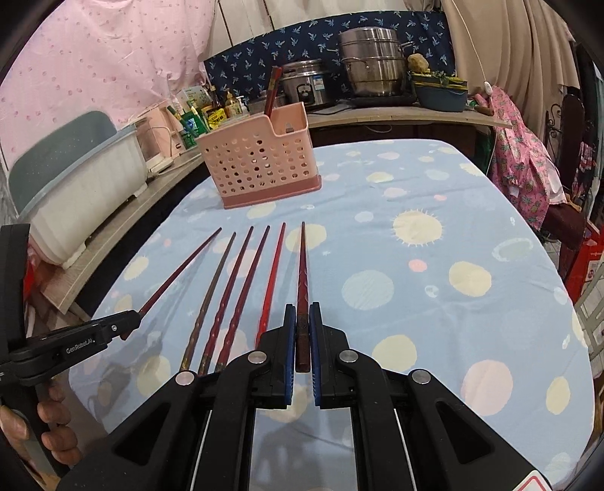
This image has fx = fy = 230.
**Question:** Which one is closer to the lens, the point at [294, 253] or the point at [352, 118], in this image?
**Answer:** The point at [294, 253].

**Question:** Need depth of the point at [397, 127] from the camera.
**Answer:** It's roughly 0.731 metres from the lens.

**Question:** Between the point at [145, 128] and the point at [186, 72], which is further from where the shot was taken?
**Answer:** It's the point at [186, 72].

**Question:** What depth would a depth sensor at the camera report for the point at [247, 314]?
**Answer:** 0.222 metres from the camera.

